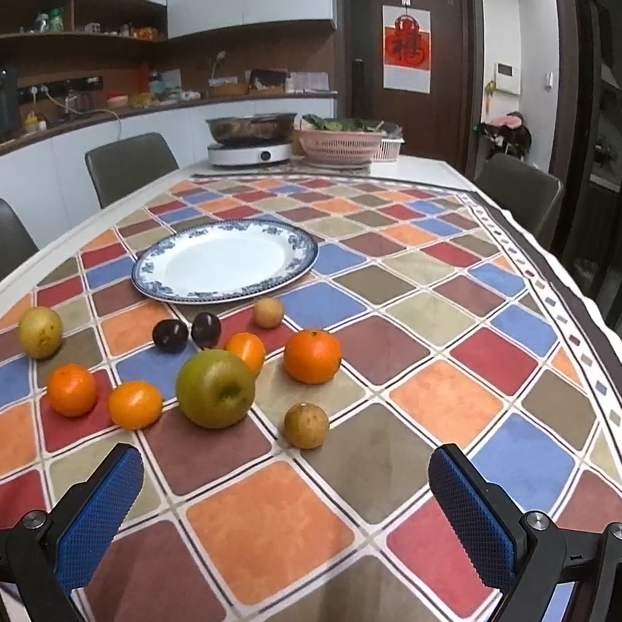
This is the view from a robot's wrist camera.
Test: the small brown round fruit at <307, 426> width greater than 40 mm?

No

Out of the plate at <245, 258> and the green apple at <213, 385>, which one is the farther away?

plate

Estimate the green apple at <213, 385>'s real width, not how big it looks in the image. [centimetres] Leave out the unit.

4.8

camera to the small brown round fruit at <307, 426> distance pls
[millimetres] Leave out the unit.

190

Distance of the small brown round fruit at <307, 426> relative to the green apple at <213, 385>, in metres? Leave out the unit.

0.058

